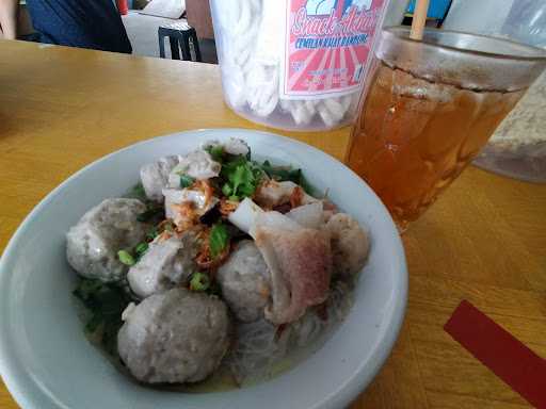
Which is the closer of the two, the sliced green onion seen at (218, 240) or the meatball seen at (174, 337)?
Answer:
The meatball is nearer the lens.
closer one? the iced tea / the slice of meat seen at (293, 265)
Answer:
Going with the slice of meat.
How far into the scene is point (66, 267), counting from the camera?
Answer:
I'd say 17.5 cm.
How far away from the viewer does point (49, 266) sit?
Answer:
It's roughly 16.7 cm from the lens.
What depth does the camera see point (462, 60) at?
Answer:
Point (462, 60) sits about 17.6 cm away.
What depth does the camera see point (430, 76) at?
Answer:
The depth is 18.9 cm.
how far between the iced tea seen at (420, 136) and point (462, 60)
Answer:
approx 4.2 cm
